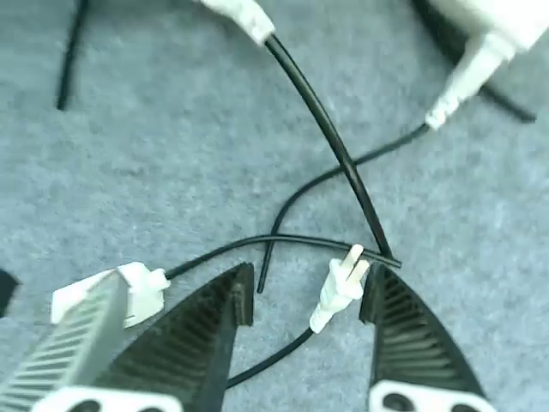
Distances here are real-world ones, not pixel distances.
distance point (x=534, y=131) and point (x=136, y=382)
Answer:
About 0.190 metres.
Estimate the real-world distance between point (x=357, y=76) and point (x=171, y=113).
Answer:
About 0.087 metres.
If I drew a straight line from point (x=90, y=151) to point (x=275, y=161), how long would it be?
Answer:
About 0.091 metres.
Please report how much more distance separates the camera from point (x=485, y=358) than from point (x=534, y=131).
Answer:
About 0.043 metres.
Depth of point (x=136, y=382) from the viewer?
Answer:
About 0.077 metres.
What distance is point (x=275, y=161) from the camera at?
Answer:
About 0.188 metres.
